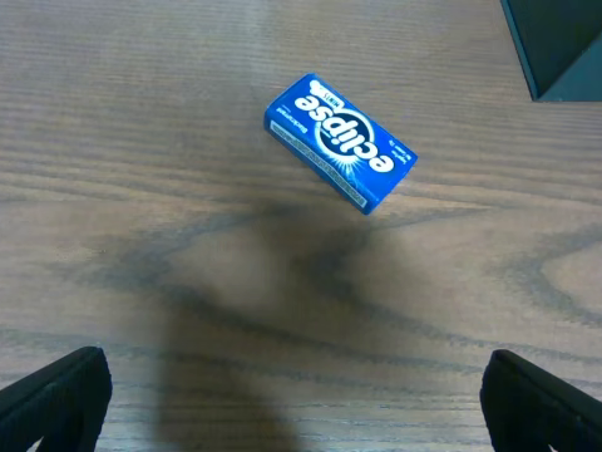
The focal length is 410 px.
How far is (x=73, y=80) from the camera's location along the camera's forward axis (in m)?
0.235

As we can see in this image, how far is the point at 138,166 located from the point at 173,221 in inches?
1.52

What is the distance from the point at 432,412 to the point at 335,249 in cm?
8.9

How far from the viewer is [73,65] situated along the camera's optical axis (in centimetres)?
23.9

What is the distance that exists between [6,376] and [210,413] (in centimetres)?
9.2

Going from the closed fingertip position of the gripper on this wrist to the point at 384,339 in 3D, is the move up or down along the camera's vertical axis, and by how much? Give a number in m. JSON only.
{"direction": "down", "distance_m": 0.021}

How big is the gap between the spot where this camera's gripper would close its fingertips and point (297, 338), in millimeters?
102

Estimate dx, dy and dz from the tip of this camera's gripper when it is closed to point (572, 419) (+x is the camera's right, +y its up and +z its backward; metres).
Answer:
(0.046, 0.003, 0.031)

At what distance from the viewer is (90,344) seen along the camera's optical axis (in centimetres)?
18.5

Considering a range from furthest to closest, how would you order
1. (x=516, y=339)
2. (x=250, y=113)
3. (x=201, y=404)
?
(x=250, y=113) > (x=516, y=339) > (x=201, y=404)

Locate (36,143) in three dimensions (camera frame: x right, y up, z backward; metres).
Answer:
(-0.145, 0.045, -0.219)

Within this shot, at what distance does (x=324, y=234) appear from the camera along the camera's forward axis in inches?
8.48

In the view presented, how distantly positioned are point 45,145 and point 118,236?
0.229ft

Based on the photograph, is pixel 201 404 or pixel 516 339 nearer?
pixel 201 404

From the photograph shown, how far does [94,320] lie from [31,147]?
10.4 cm

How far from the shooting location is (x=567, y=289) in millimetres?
217

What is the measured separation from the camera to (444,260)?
0.709 ft

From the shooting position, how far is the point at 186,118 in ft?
0.763

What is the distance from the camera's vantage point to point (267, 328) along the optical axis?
19.5cm

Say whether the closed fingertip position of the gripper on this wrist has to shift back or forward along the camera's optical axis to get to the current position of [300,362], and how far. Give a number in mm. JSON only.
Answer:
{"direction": "forward", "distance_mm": 96}

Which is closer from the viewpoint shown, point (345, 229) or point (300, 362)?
point (300, 362)

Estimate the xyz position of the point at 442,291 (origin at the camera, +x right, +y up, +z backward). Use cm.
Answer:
(7.2, -3.4, -21.0)

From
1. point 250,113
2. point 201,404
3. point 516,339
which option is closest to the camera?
point 201,404

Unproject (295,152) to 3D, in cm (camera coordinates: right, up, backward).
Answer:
(-0.3, 4.0, -22.3)

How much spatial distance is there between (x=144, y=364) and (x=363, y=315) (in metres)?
0.106

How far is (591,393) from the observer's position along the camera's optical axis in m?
0.199

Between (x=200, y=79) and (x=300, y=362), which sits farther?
(x=200, y=79)
